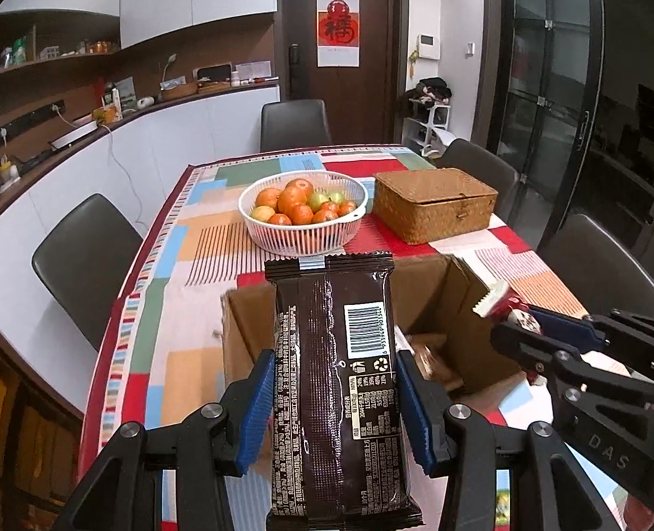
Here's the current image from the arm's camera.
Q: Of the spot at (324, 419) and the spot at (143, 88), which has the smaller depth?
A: The spot at (324, 419) is in front.
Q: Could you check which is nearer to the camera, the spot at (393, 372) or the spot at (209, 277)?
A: The spot at (393, 372) is the nearer one.
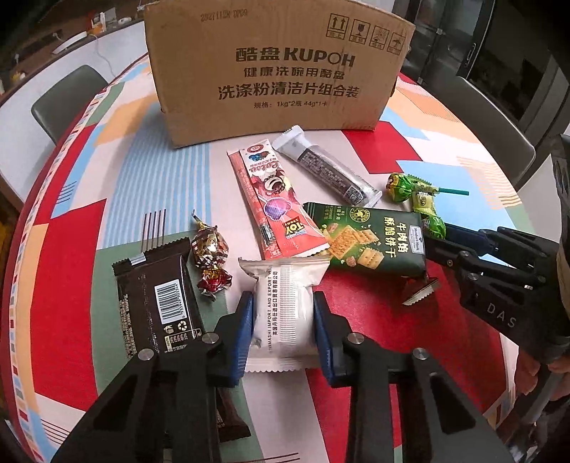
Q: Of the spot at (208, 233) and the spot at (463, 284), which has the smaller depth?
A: The spot at (463, 284) is in front.
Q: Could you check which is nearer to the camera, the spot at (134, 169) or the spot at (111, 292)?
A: The spot at (111, 292) is the nearer one.
